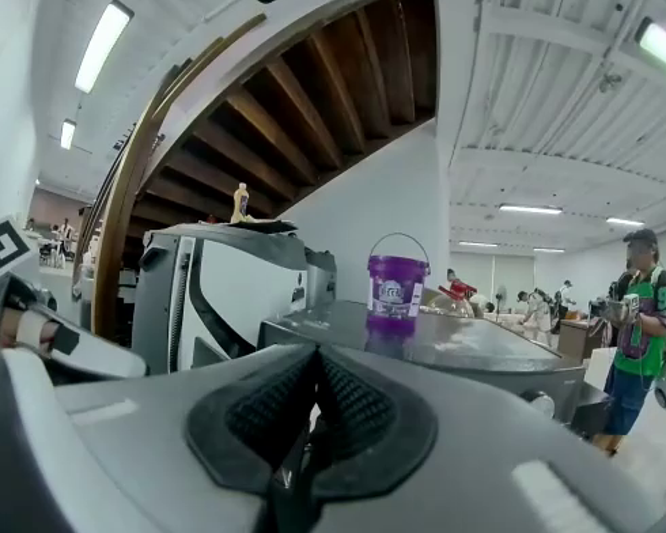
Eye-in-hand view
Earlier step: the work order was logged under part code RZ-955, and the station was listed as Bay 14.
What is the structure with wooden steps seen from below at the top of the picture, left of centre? A staircase
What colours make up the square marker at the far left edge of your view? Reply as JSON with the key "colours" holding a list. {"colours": ["black", "white"]}
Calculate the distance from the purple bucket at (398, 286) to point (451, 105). 5.6 feet
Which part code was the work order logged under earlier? The work order was logged under part code RZ-955.
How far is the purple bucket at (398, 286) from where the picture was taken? 1.6 feet
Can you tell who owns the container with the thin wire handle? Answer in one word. Unknown
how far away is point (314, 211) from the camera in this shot 6.2 feet
